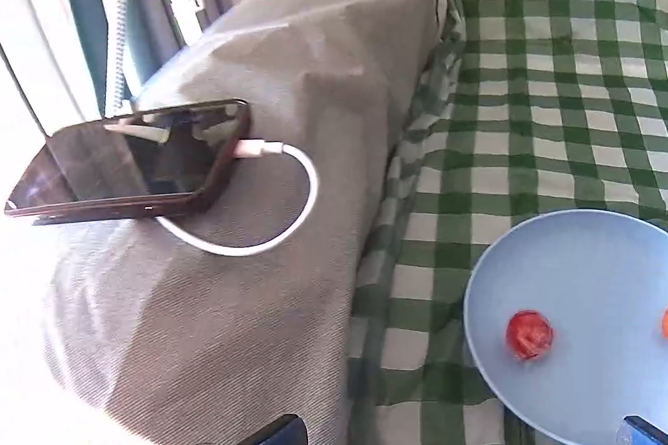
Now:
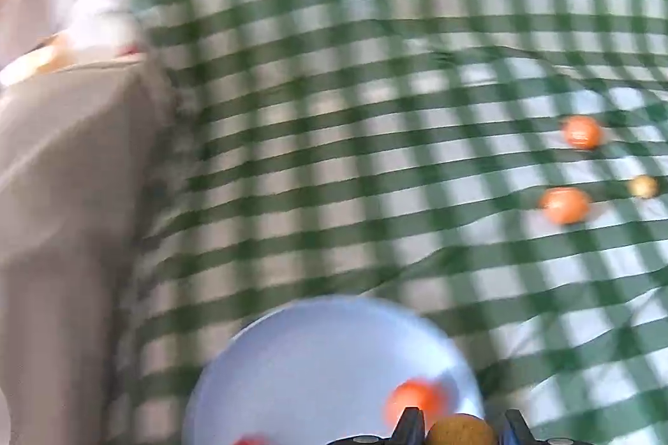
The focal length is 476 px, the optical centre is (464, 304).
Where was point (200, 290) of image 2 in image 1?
[471, 183]
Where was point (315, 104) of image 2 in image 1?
[579, 64]
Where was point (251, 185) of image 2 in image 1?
[522, 112]
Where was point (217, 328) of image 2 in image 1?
[491, 216]
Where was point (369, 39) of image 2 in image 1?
[632, 21]
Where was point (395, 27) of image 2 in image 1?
[652, 16]
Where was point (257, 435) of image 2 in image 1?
[530, 315]
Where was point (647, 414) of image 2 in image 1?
out of view
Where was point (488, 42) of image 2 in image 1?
out of view
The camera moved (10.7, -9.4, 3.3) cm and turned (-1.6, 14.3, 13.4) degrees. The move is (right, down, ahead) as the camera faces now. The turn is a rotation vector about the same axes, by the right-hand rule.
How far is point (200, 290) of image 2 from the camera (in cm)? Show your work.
Match in image 1: (471, 183)
Lens distortion: too large to triangulate
Depth by eye ~ 36.6 cm
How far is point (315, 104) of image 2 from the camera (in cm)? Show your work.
Match in image 1: (579, 64)
Lens distortion: too large to triangulate
Depth by eye ~ 50.1 cm
